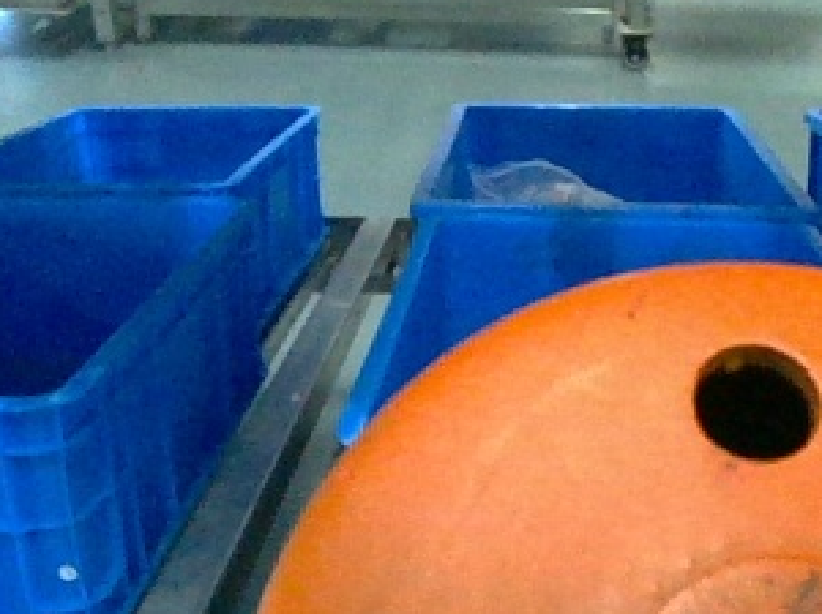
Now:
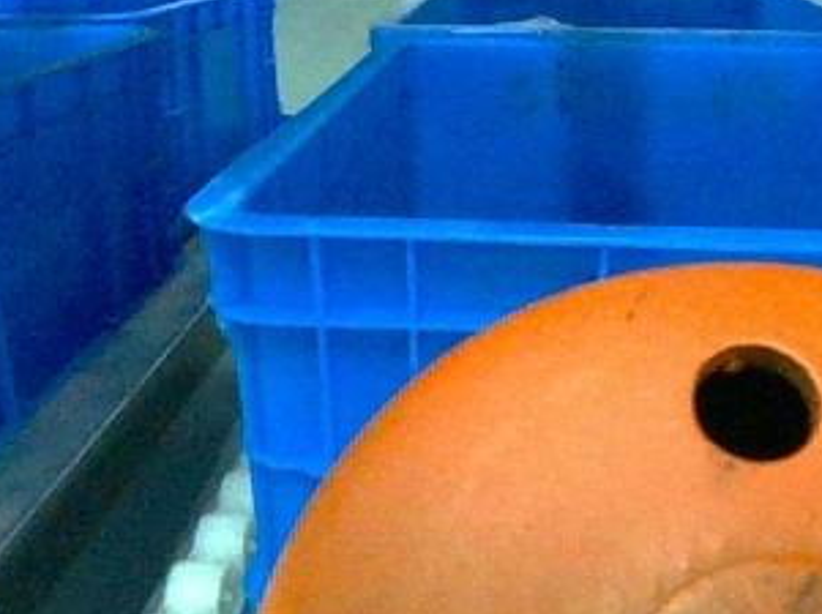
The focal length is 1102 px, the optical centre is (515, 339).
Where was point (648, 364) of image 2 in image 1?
moved
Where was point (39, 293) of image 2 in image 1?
[186, 424]
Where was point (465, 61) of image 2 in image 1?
[483, 232]
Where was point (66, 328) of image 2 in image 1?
[200, 444]
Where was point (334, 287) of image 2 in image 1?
hidden
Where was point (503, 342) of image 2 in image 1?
on the gripper
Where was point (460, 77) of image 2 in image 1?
[479, 244]
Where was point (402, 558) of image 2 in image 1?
moved
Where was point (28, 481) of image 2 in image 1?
[202, 567]
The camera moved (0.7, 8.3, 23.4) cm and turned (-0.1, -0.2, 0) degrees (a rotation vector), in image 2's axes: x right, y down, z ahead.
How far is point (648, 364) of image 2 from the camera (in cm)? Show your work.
In image 1: it moved, so can't triangulate
Depth by eye ≈ 8.2 cm
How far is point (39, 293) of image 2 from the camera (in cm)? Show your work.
In image 1: (186, 424)
Lens distortion: small
Corrected for the turn = (186, 424) rotated by (0.1, 0.2, 0) degrees = (190, 422)
Disparity in x = 190 − 39 = 151 px
Pixels from centre = 190 − 515 = -325 px
Depth = (focal length × move right − pixels from centre × move ahead) / disparity = (1102 × 0.7 − (-325) × 23.4) / 151 = (771.4 − (-7605)) / 151 = 8376.4 / 151 = 55.5 cm
